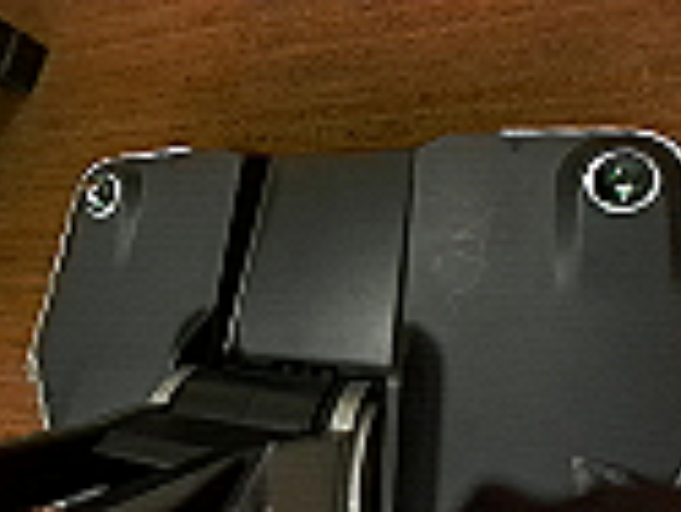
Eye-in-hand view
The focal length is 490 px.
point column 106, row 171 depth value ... 584mm.
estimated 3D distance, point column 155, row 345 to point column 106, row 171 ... 225mm.
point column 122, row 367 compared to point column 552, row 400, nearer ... Point column 552, row 400.
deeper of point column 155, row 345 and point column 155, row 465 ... Point column 155, row 345.
